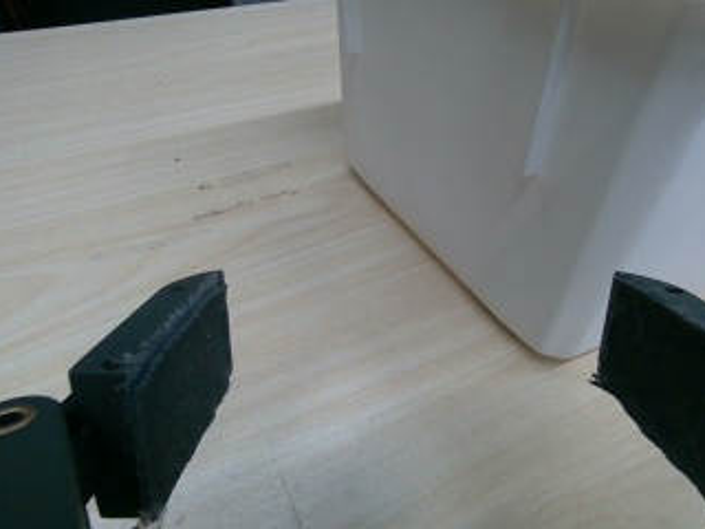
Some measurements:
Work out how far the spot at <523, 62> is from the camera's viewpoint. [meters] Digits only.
0.121

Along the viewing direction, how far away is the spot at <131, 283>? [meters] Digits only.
0.202

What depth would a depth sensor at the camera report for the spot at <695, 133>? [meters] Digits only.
0.100

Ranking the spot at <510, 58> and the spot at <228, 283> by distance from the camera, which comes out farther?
spot at <228, 283>

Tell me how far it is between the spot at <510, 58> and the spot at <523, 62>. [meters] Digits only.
0.005

